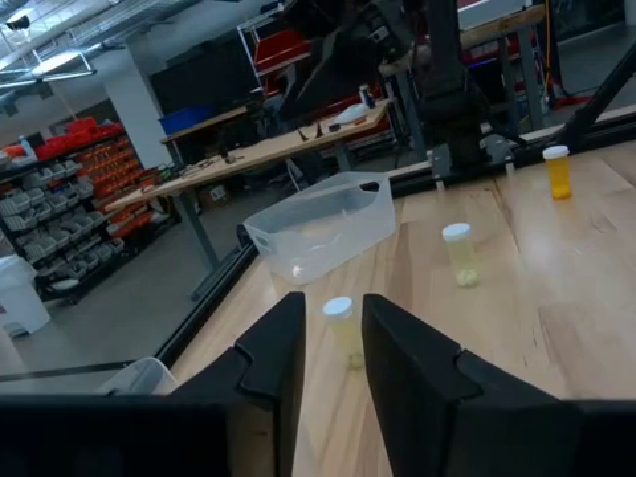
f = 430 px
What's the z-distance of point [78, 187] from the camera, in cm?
413.6cm
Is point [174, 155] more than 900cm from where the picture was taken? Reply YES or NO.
NO
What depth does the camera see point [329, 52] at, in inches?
16.1in
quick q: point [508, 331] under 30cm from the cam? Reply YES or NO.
NO
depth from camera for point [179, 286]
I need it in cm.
318.4cm
